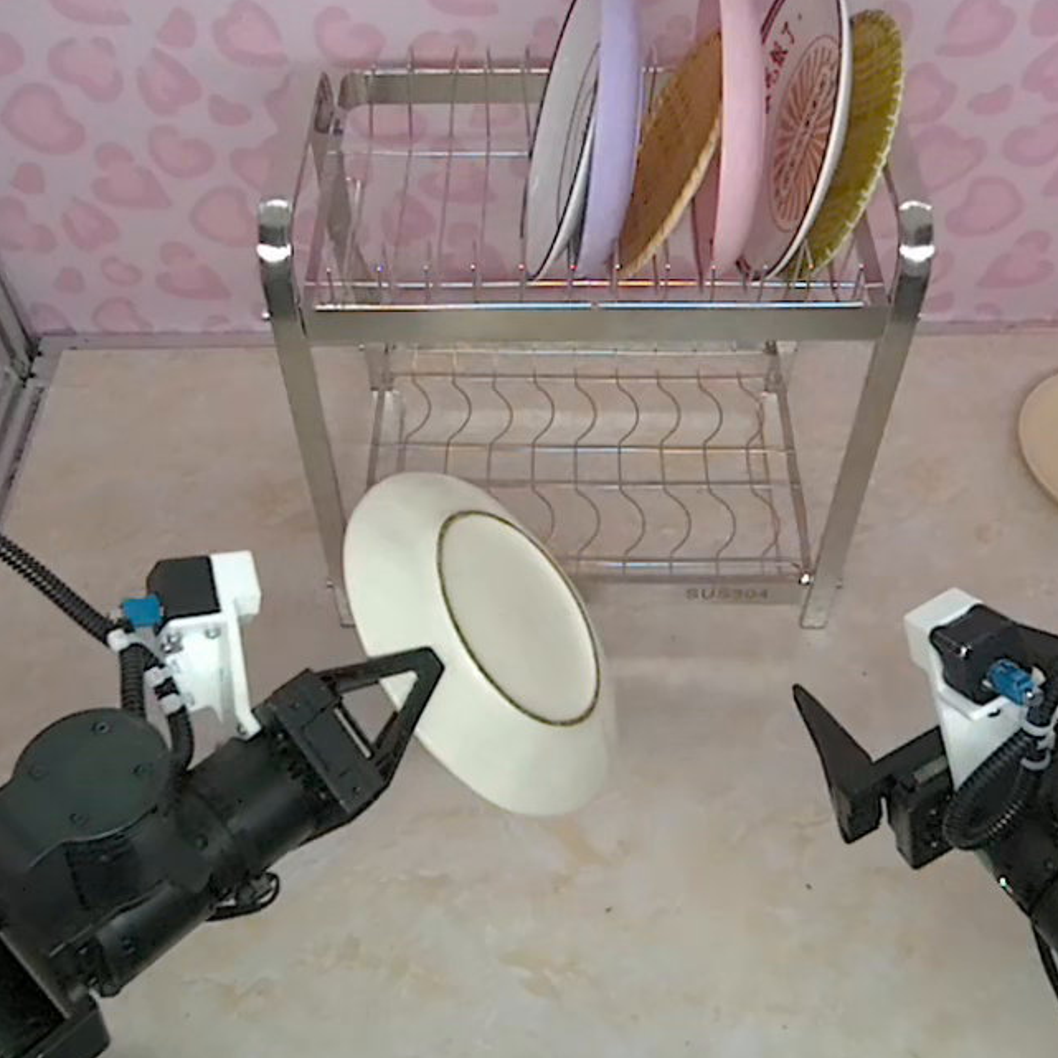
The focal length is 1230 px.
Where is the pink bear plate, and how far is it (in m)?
(720, 243), 0.744 m
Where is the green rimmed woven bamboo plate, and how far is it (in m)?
(865, 167), 0.726 m
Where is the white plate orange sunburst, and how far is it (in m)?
(802, 51), 0.823 m
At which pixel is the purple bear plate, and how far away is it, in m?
(619, 75), 0.698 m
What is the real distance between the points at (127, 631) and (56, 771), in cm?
10.5
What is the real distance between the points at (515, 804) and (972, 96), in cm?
75.3
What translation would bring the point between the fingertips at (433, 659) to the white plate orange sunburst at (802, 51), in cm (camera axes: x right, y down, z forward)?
22.9, -37.1, 19.0
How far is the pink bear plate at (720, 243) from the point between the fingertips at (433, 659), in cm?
30.4
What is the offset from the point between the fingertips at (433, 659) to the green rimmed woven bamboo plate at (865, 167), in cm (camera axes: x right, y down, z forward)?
24.6, -27.3, 9.4
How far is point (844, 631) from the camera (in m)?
1.019
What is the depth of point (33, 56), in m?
1.028
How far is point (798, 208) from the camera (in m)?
0.724
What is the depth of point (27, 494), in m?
1.123
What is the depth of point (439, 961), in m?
0.857
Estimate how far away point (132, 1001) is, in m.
0.837
